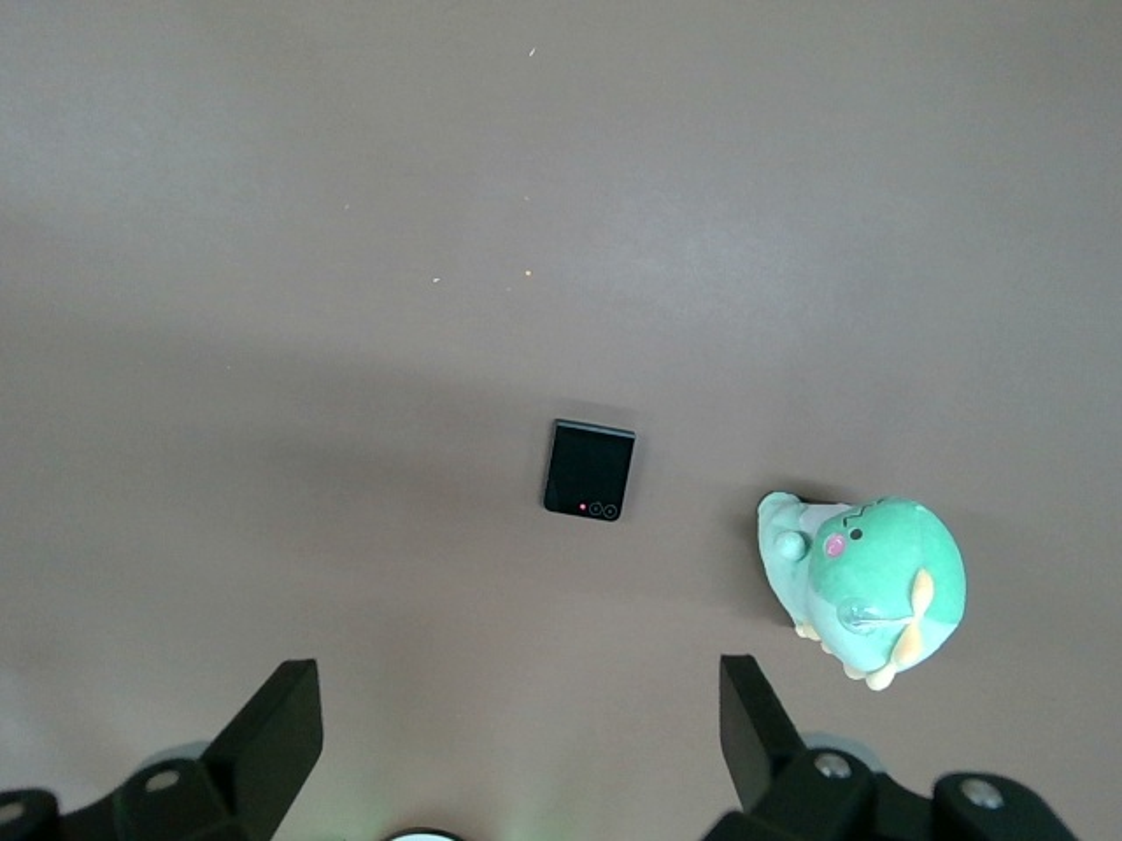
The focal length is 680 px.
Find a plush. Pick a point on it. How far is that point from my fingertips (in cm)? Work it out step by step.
Where the fingertips would meet: at (520, 670), depth ~ 16.4 cm
Plush: at (866, 579), depth ~ 45.3 cm
Ahead = object depth - fingertip depth = 45.3 - 16.4 = 28.9 cm
Right of the fingertips ~ 21.3 cm
Down from the fingertips ~ 4.5 cm
Total distance = sqrt(ahead**2 + right**2 + down**2) = sqrt(28.9**2 + 21.3**2 + 4.5**2) = 36.2 cm
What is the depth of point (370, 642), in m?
0.65
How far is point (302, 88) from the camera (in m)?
0.57
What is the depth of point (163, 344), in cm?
61.2
